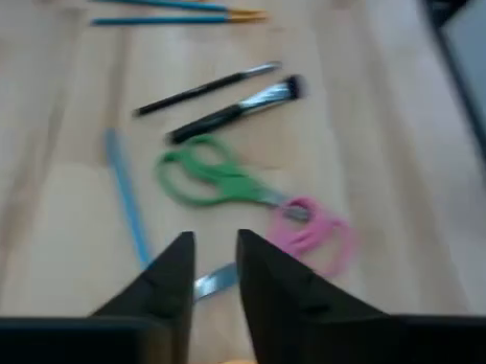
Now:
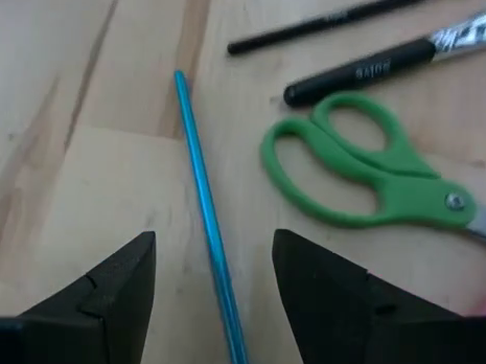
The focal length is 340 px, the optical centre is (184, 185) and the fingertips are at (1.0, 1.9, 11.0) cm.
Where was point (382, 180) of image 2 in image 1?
[218, 180]
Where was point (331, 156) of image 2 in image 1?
[193, 170]
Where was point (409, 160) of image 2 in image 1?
[232, 169]
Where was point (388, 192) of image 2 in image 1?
[221, 186]
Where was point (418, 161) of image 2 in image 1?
[236, 169]
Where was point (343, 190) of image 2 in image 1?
[201, 187]
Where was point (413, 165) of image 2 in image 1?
[234, 171]
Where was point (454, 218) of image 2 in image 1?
[253, 195]
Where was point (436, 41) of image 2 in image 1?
[241, 104]
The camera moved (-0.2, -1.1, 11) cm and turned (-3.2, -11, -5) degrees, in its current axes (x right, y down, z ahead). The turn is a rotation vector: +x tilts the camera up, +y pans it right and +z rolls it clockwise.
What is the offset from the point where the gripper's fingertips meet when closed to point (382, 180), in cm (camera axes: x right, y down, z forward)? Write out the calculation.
Same point in image 1: (218, 180)
Lens distortion: small
With the camera's turn undone = (218, 180) rotated by (3.2, 11, 5) degrees = (287, 166)
Parallax in x = 287 - 382 = -95 px
Pixels from centre = 287 - 184 = 103 px
Depth = (focal length × move right - pixels from centre × move ahead) / parallax = (340 × (-0.2) - 103 × 11) / (-95) = (-68 - 1133) / (-95) = -1201 / (-95) = 12.6 cm
Right of the camera = (x - centre x) × depth / focal length = (382 - 184) × 12.6 / 340 = 7.3 cm
Down from the camera = (y - centre y) × depth / focal length = (180 - 185) × 12.6 / 340 = -0.2 cm
From the fingertips = (right, down, depth) - fingertips = (7.3, -0.2, 12.6) - (1.0, 1.9, 11.0) = (6.3, -2.1, 1.6) cm
Between the fingers? no
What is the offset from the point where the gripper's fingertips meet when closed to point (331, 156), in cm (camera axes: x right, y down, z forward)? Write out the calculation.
Same point in image 1: (193, 170)
Lens distortion: small
With the camera's turn undone = (193, 170) rotated by (3.2, 11, 5) degrees = (262, 154)
Parallax in x = 262 - 331 = -69 px
Pixels from centre = 262 - 184 = 78 px
Depth = (focal length × move right - pixels from centre × move ahead) / parallax = (340 × (-0.2) - 78 × 11) / (-69) = (-68 - 858) / (-69) = -926 / (-69) = 13.4 cm
Right of the camera = (x - centre x) × depth / focal length = (331 - 184) × 13.4 / 340 = 5.8 cm
Down from the camera = (y - centre y) × depth / focal length = (156 - 185) × 13.4 / 340 = -1.1 cm
From the fingertips = (right, down, depth) - fingertips = (5.8, -1.1, 13.4) - (1.0, 1.9, 11.0) = (4.8, -3.0, 2.4) cm
Between the fingers? no
